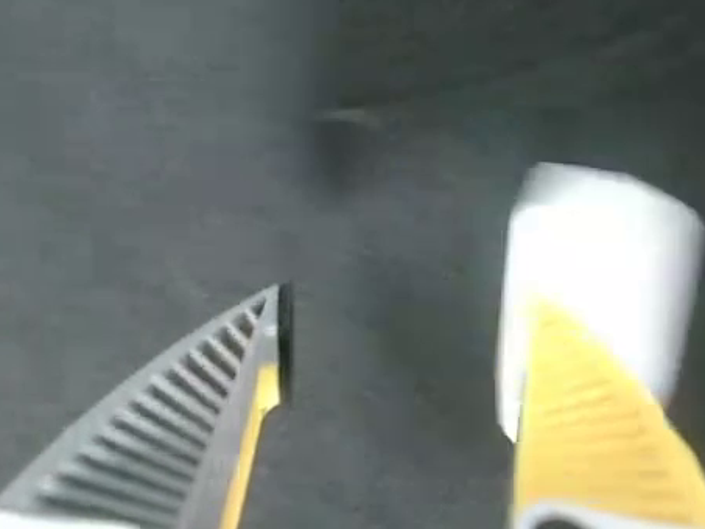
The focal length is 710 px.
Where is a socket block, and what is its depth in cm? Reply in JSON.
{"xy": [612, 251], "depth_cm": 12.3}
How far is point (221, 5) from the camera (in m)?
0.114
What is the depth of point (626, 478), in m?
0.081
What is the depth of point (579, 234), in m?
0.123
